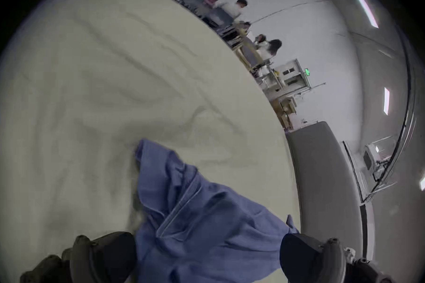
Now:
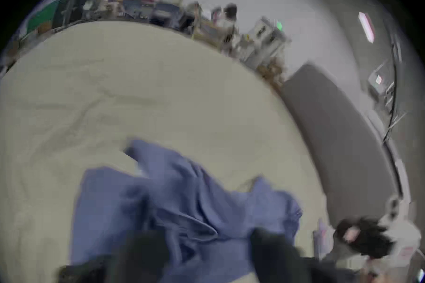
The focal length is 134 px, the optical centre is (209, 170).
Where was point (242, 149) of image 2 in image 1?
[270, 185]
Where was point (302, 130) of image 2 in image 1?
[297, 176]
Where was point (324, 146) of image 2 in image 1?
[311, 196]
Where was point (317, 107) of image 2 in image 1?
[317, 163]
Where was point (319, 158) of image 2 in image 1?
[304, 204]
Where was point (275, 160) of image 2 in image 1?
[280, 198]
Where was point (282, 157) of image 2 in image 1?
[283, 196]
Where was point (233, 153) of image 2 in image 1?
[267, 188]
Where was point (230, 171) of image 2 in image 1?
[265, 201]
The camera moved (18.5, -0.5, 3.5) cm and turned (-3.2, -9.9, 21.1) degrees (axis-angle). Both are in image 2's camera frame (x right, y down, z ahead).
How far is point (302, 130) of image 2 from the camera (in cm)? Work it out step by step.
Match in image 1: (297, 176)
Lens distortion: too large to triangulate
Depth ≈ 80.5 cm
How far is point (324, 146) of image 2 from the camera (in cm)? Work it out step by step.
Match in image 1: (311, 196)
Lens distortion: too large to triangulate
Depth ≈ 64.4 cm
